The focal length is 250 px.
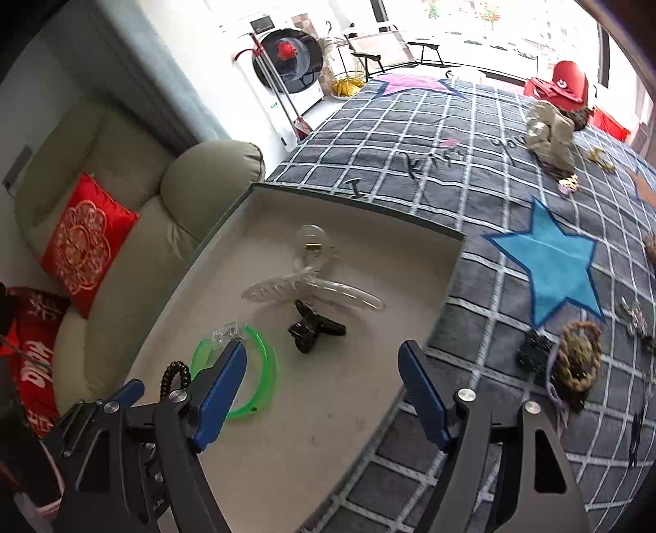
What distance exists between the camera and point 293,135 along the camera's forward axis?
4.130 ft

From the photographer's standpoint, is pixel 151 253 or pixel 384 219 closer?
pixel 384 219

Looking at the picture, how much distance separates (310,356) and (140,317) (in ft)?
1.587

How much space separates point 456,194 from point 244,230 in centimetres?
21.2

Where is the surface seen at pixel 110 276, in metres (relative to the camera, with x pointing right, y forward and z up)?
(-0.614, 0.546, 0.011)

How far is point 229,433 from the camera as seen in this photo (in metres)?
0.160

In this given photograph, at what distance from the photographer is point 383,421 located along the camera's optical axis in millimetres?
111

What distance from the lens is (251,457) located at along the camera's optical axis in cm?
14.7

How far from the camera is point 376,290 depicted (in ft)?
0.591

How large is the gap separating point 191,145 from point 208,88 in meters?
0.241

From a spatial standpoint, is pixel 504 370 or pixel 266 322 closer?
pixel 504 370

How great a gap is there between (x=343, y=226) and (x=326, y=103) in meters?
1.919

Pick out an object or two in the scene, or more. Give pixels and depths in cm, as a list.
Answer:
- checked blanket (410, 135): 26.0 cm

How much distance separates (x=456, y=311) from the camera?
0.156 meters

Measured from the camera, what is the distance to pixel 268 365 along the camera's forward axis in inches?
6.57

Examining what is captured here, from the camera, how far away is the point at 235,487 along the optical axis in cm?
13.6

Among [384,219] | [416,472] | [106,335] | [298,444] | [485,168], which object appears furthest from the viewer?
[106,335]

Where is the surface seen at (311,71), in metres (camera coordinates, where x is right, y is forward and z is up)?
(-0.063, 1.306, 1.449)
